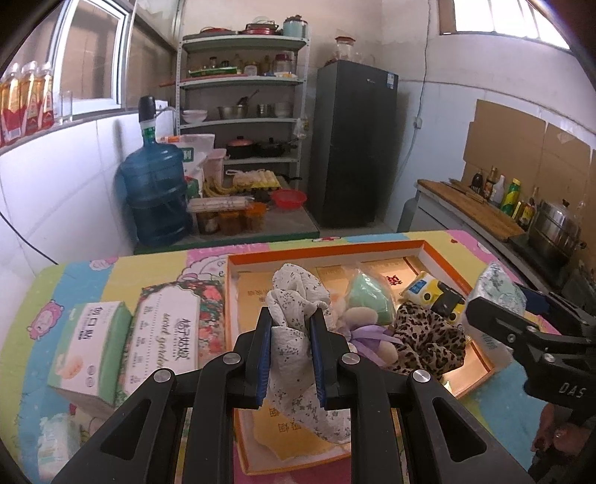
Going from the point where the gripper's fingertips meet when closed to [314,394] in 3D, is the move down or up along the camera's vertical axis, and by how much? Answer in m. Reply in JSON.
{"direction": "down", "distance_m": 0.029}

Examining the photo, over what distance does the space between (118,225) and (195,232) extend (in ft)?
1.12

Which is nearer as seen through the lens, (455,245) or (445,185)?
(455,245)

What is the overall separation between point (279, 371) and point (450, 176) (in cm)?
181.5

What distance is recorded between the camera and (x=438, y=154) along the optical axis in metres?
1.40

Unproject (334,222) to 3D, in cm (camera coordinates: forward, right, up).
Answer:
(206.3, 37.0, 29.7)

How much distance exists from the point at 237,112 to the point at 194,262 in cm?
174.3

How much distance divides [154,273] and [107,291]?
0.254 feet

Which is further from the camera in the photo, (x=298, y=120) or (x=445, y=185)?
(x=298, y=120)

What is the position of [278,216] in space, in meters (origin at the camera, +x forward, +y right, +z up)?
(1.052, -0.070, 0.178)

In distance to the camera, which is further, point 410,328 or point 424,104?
point 424,104

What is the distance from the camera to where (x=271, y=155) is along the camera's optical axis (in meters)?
1.80

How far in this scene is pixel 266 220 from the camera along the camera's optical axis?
1.01 m

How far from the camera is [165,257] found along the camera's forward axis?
12.23 inches

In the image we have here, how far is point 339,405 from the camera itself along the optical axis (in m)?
0.06

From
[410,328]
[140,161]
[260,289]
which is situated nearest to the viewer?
[410,328]

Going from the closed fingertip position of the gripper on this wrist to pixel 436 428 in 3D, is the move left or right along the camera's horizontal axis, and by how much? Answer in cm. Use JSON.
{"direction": "right", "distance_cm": 3.9}

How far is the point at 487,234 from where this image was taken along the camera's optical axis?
0.67m

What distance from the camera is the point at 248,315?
234 millimetres

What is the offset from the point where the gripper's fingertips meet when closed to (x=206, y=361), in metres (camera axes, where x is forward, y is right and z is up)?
(0.003, -0.058, -0.036)

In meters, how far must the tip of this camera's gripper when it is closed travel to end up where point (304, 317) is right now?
0.02

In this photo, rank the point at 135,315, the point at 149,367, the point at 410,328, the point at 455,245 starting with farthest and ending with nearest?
the point at 455,245
the point at 410,328
the point at 135,315
the point at 149,367

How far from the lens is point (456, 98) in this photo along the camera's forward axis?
3.446 ft

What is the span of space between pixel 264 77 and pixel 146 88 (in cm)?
89.9

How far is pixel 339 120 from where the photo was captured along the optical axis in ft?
4.98

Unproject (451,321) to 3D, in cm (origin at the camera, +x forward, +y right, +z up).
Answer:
(19.7, 16.8, -7.2)

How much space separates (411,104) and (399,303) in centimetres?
205.9
